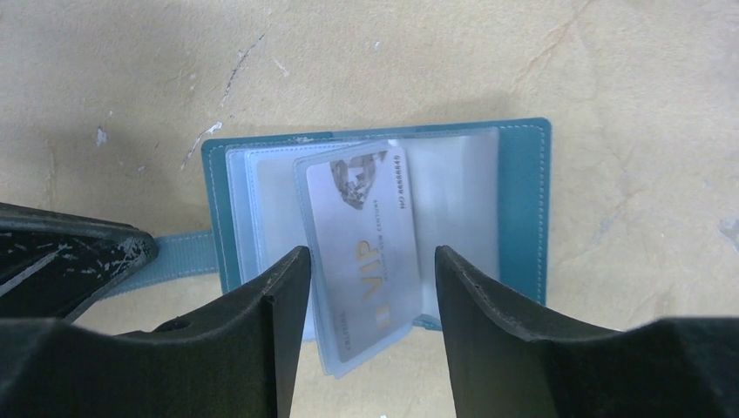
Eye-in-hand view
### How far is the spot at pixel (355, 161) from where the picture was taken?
The camera is 6.0 in from the spot at pixel (355, 161).

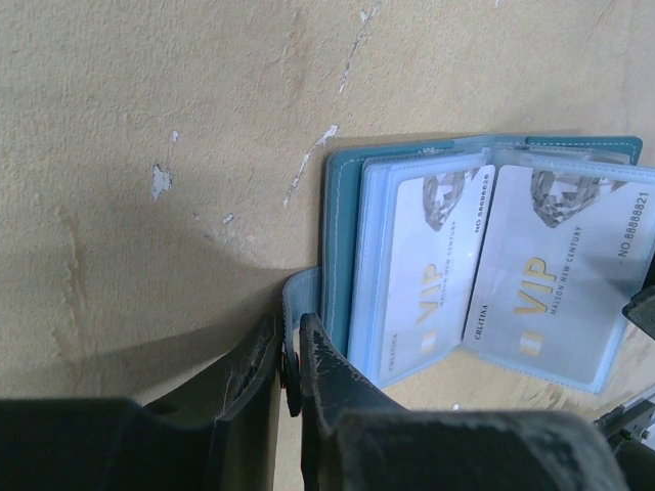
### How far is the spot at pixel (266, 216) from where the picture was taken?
The camera is 5.4 in from the spot at pixel (266, 216).

